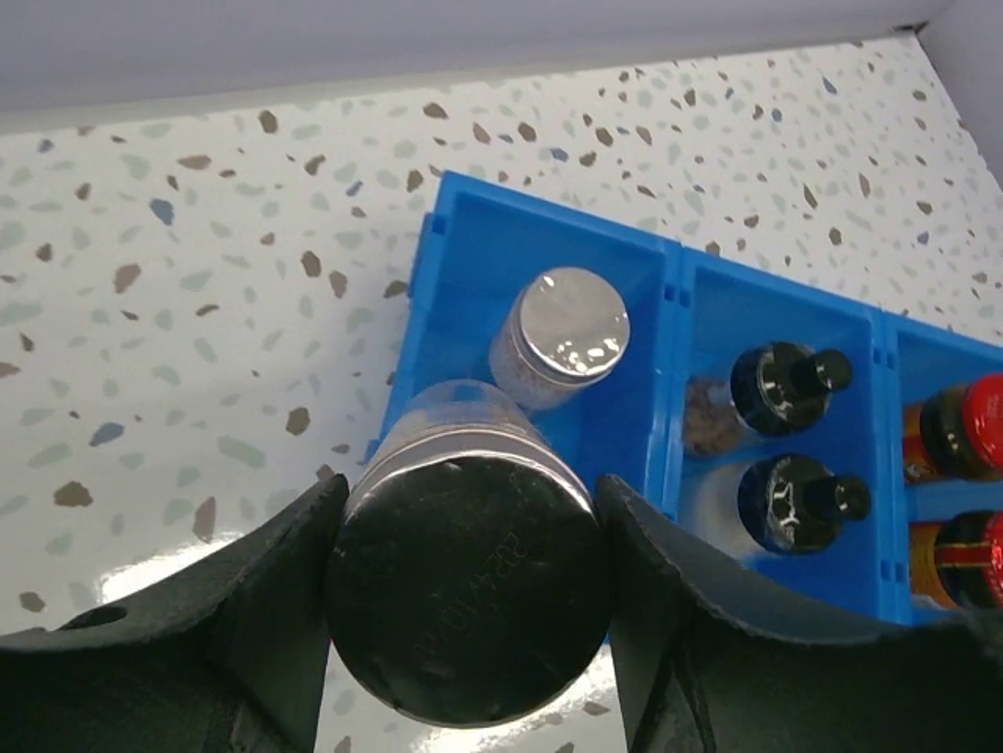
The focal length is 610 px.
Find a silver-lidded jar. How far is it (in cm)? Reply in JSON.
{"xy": [561, 338], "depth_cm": 29.1}
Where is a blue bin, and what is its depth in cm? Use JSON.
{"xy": [754, 309], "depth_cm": 41.3}
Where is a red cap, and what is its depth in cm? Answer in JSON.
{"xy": [980, 411], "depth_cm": 36.8}
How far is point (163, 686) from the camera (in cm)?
6.1
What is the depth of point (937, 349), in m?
0.42
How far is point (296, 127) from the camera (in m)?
0.45
